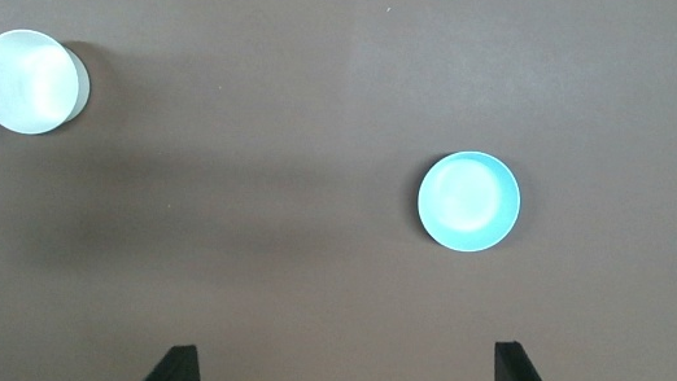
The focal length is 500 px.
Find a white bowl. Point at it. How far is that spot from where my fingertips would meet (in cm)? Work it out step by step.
Where the fingertips would meet: at (347, 351), depth ≈ 16.4 cm
White bowl: at (31, 80), depth ≈ 60.0 cm
Forward = object depth - fingertip depth = 60.0 - 16.4 = 43.6 cm
Right of the fingertips ≈ -41.0 cm
Down from the fingertips ≈ -16.6 cm
Straight-line distance = √(forward² + right² + down²) = √(43.6² + (-41.0)² + (-16.6)²) = 62.1 cm
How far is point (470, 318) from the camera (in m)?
0.647
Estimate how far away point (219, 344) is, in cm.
65.7
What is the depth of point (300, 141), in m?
0.626
